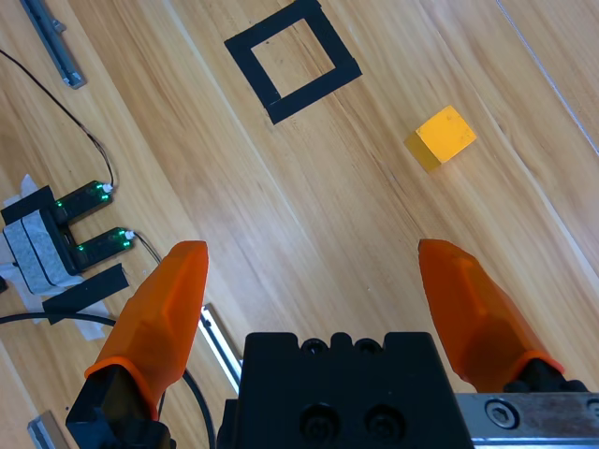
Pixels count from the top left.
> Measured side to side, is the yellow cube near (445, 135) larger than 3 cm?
yes
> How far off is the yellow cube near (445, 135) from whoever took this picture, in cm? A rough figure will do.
32 cm
